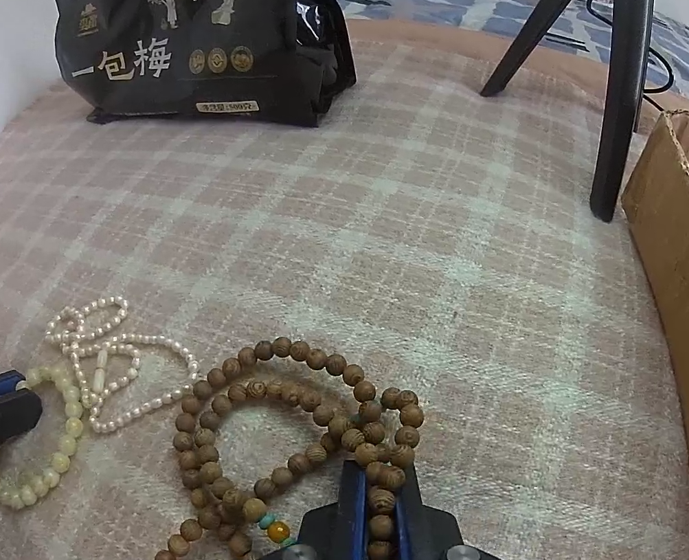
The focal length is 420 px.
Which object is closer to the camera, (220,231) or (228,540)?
(228,540)

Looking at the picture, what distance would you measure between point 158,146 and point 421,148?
16.5 centimetres

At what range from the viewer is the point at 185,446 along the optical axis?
0.119 meters

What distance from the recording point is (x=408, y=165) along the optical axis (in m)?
0.209

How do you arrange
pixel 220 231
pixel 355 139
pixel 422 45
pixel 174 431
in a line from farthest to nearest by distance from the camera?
pixel 422 45 > pixel 355 139 > pixel 220 231 > pixel 174 431

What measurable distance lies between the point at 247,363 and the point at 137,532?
2.71 inches

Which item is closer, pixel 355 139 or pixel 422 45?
pixel 355 139

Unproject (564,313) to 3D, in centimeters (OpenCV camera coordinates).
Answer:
(8.3, 1.0, 14.6)

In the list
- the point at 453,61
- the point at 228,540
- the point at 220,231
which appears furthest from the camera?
the point at 453,61

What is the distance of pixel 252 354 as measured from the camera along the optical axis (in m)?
0.139

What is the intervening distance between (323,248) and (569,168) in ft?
0.483

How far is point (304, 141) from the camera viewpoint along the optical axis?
0.231 meters

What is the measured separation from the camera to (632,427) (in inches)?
4.49

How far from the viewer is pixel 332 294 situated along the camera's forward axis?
0.159m

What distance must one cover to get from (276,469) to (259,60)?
0.212 meters

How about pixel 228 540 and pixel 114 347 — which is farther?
pixel 114 347

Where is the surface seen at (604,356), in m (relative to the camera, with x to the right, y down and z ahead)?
(0.095, 0.024, 0.133)

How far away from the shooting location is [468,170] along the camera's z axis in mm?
205

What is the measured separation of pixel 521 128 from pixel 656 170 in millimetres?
107

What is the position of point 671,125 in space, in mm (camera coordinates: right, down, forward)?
(136, -76, 134)

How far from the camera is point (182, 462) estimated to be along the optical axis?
11.5cm

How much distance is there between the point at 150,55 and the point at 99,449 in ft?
0.834

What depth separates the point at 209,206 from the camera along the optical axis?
0.201 metres
